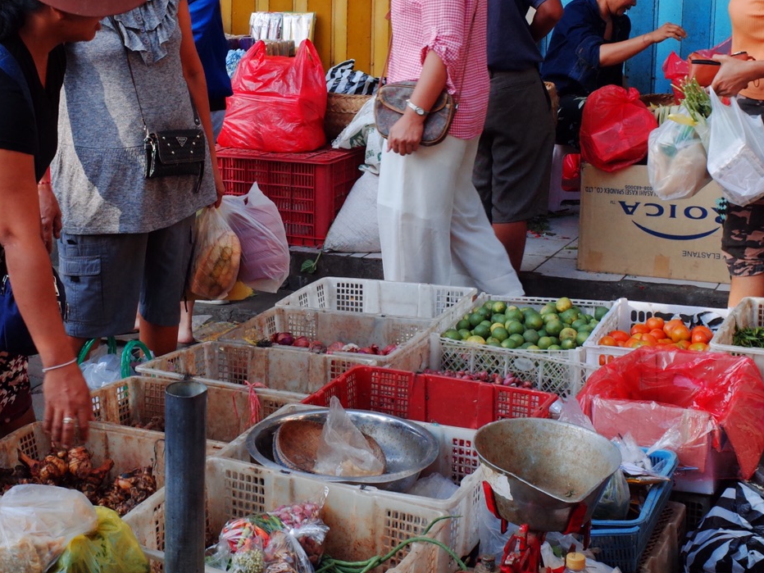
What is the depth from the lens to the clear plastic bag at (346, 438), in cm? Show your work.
Edge pixels: (335, 396), (335, 475)
Real span across the line of sight ≈ 20.9 cm
Span in the image = 475 − 396 = 79 px
Focal length ≈ 1210 px
Distance from the camera = focal length × real span / span in the image = 1210 × 20.9 / 79 = 320.1 cm
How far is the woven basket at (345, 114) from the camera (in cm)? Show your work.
Edge pixels: (371, 96), (328, 140)
Real span across the line of sight ≈ 36.6 cm
Span in the image = √((371 − 328)² + (140 − 96)²) = 62 px
Distance from the camera = focal length × real span / span in the image = 1210 × 36.6 / 62 = 714.3 cm
